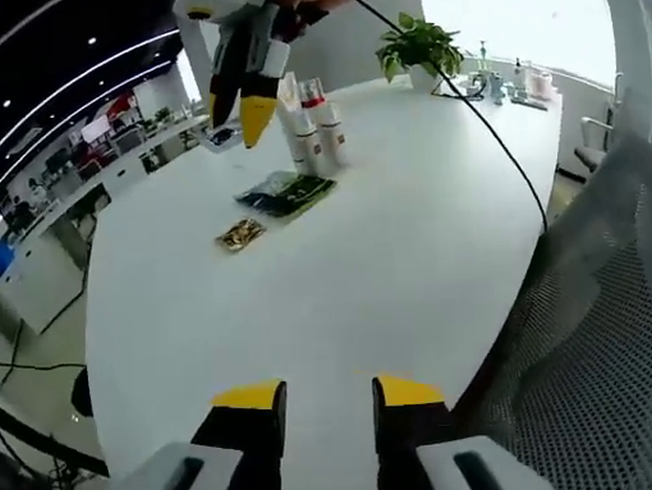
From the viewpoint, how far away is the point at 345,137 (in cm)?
60.2

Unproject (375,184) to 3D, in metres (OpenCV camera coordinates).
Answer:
(0.075, -0.092, 0.401)

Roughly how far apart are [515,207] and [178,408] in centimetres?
44.9

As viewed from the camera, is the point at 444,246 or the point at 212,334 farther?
the point at 444,246

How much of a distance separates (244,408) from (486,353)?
0.184 metres

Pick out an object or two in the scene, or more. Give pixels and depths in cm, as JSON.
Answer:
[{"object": "standing white bottles", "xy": [310, 128], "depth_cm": 40.5}]

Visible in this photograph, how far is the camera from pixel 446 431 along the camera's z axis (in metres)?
0.064

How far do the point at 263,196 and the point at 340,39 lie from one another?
2.994 m

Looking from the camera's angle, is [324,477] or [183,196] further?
[183,196]

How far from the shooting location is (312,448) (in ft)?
0.489

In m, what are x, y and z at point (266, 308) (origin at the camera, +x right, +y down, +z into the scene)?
(-0.059, 0.063, 0.259)

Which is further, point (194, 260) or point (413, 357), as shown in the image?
point (194, 260)

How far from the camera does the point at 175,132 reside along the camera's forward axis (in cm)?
215.0

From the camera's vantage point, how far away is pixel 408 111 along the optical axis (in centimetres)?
72.2

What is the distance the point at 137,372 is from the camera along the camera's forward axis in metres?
0.218

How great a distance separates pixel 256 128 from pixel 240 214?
0.742ft

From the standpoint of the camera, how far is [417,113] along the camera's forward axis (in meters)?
0.693

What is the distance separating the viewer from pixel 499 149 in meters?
0.437
